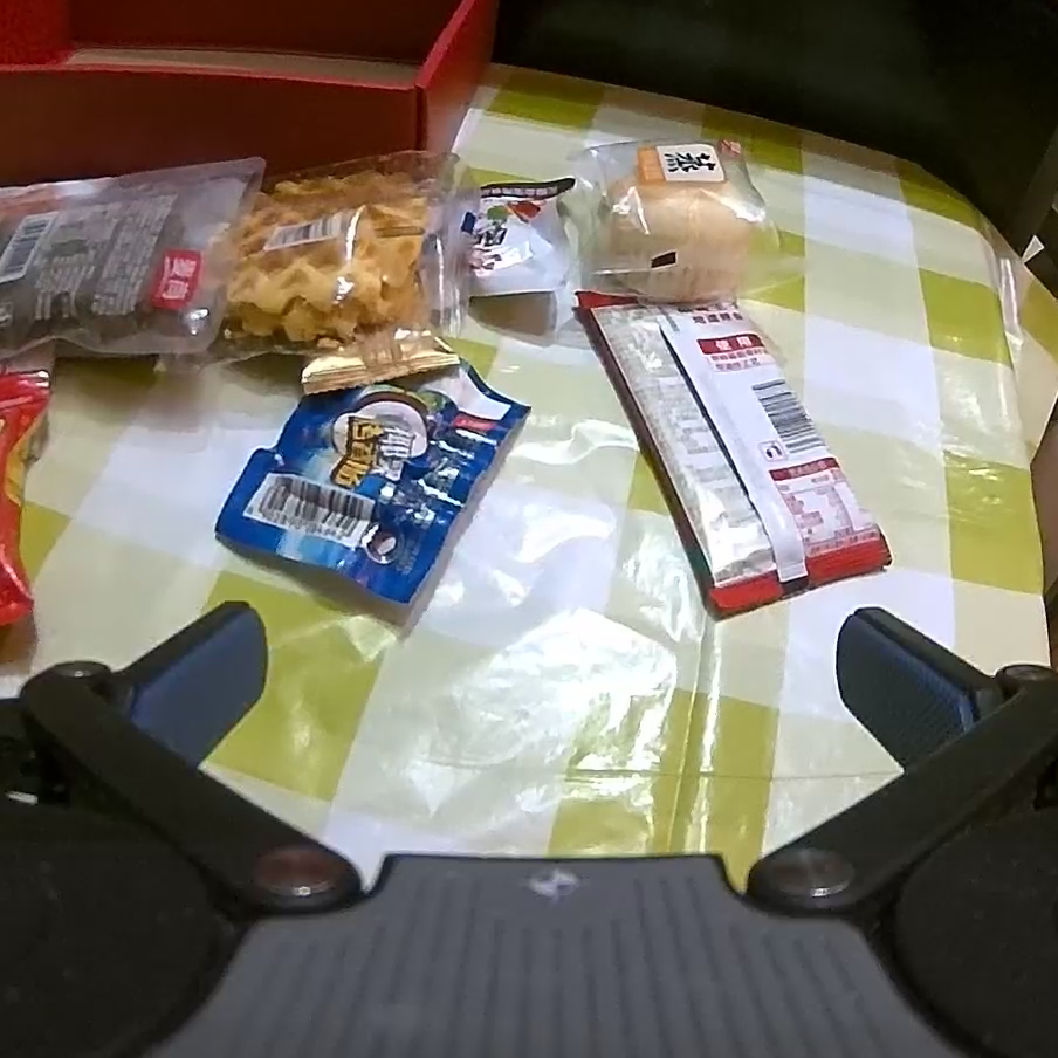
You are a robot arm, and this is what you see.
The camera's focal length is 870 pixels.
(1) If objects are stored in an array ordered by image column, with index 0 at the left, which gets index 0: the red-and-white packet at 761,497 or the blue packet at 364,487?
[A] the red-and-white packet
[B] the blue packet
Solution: B
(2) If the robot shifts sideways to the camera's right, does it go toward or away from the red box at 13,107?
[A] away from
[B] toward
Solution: A
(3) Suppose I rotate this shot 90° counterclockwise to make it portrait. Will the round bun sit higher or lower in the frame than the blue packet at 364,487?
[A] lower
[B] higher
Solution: B
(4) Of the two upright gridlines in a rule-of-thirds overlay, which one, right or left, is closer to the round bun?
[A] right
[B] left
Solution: A
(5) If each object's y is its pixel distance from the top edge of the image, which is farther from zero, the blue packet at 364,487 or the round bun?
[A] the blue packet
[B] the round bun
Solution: A
